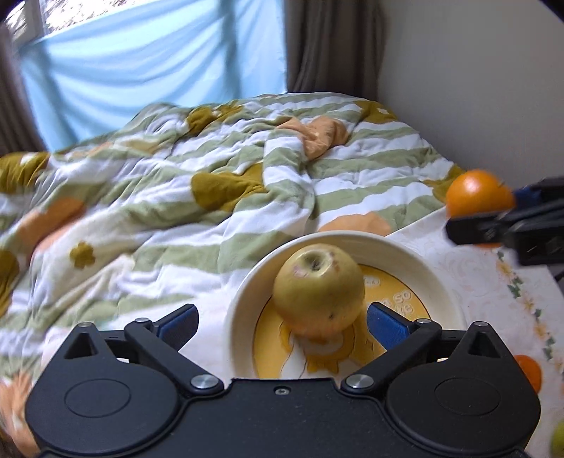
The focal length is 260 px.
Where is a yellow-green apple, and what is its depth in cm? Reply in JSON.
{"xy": [319, 287], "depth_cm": 17.4}
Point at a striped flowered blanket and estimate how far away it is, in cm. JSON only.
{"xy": [176, 197], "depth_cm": 54.4}
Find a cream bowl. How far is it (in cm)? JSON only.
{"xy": [247, 289], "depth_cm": 20.5}
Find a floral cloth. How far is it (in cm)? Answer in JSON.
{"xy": [476, 282], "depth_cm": 23.8}
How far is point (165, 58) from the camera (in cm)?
90.1
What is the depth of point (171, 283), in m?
0.43
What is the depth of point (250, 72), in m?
1.12
